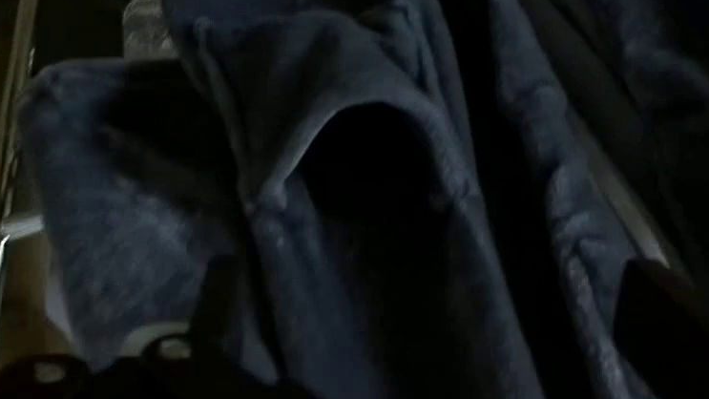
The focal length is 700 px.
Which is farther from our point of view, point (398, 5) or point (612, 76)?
point (612, 76)

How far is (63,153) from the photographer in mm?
359

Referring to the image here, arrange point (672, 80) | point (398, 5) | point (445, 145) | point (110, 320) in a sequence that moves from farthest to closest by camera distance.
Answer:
point (672, 80) → point (398, 5) → point (445, 145) → point (110, 320)

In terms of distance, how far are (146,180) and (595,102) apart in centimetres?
30.6

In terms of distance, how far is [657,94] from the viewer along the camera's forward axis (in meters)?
0.481

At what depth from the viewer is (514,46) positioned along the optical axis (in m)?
0.473

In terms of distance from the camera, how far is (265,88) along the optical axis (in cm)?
36.4

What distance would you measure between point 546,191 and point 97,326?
244mm

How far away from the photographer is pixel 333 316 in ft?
1.020

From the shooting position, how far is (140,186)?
0.344 meters

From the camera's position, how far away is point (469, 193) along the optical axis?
353 mm

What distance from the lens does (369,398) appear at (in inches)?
11.67

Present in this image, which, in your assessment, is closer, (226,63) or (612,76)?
(226,63)

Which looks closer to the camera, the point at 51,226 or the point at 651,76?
the point at 51,226

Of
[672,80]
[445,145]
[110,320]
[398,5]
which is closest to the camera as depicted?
[110,320]

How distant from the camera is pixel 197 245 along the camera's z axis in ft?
1.051

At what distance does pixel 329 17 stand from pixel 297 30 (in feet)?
0.062

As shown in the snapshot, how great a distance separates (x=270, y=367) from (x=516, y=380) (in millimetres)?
102

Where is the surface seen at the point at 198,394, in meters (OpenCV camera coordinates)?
(-0.023, 0.029, 0.101)

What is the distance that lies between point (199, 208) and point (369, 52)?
114mm

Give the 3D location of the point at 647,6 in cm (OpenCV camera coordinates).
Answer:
(20.2, -13.4, 50.7)

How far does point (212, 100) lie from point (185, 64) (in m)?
0.035

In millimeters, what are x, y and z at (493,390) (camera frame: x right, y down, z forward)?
(57, 79, 295)
